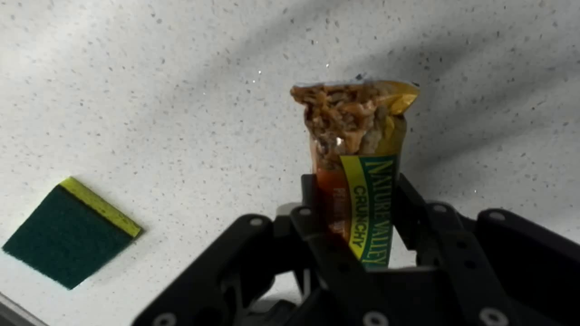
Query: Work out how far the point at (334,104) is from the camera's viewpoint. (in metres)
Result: 0.136 m.
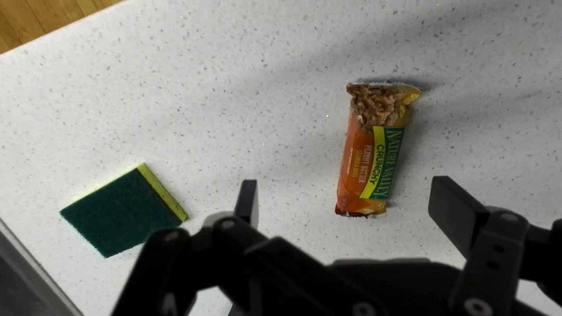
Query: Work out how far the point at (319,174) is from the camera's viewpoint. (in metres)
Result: 0.292 m.
